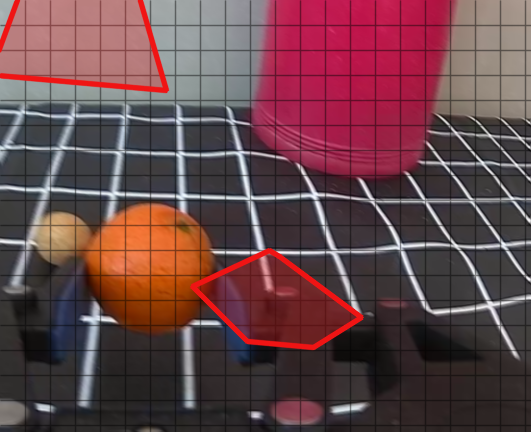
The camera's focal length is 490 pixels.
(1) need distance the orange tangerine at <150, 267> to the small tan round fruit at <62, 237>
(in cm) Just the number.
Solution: 10.8
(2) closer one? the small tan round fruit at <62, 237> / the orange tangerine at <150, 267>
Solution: orange tangerine
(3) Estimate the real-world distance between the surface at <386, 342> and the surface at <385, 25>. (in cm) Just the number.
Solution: 24.6
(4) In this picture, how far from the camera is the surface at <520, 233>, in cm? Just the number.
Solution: 30.4
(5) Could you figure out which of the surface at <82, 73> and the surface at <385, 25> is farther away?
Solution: surface at <82, 73>
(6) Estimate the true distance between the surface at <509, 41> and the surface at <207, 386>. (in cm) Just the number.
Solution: 43.4
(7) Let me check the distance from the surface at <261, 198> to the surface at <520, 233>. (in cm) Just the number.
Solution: 17.6
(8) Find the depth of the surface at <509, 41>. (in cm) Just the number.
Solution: 43.7
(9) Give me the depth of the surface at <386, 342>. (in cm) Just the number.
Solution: 8.5
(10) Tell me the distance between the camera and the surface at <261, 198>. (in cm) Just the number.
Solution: 29.7
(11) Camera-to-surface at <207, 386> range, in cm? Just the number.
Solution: 18.8
